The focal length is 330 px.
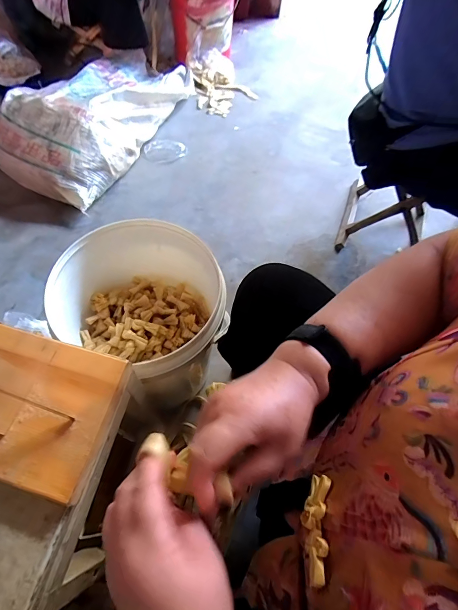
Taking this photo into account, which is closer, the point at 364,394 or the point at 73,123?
the point at 364,394

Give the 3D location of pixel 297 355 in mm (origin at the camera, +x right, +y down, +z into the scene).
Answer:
(57, 44, 286)

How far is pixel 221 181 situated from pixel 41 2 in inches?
47.16

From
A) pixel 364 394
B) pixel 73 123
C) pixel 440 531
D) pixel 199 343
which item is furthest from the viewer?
pixel 73 123

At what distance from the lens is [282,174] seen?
1.289 m

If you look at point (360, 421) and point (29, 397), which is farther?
point (29, 397)

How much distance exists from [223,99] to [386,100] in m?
1.024

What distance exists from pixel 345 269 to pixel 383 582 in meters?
0.953

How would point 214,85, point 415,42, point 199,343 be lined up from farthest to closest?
point 214,85 → point 415,42 → point 199,343

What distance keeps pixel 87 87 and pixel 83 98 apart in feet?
0.331

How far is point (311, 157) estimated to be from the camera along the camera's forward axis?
1378 mm

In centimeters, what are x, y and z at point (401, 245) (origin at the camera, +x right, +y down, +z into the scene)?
(56.7, -19.2, 113.7)

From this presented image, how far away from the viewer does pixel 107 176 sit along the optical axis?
1.138 metres

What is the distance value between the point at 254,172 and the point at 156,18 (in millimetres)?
970

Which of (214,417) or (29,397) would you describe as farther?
(29,397)

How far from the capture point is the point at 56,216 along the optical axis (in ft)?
3.669

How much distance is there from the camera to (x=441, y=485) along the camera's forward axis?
18.2cm

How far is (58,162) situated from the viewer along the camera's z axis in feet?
3.409

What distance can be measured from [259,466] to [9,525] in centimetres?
24.8

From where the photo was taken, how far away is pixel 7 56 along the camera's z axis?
1.433 metres

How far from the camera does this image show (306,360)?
282mm

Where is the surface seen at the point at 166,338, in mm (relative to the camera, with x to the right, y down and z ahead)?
(-131, 71, 675)

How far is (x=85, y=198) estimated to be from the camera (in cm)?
107.1
